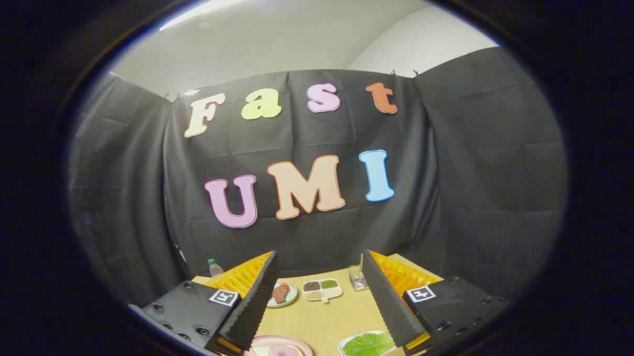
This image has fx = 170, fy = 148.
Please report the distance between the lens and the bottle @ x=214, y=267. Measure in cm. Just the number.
49.5
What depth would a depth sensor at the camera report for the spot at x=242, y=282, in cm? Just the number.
8.3
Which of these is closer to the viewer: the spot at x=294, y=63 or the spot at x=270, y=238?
spot at x=270, y=238
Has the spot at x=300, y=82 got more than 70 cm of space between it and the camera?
yes
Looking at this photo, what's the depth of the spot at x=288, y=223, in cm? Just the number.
82.5
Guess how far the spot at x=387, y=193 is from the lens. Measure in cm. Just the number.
89.2
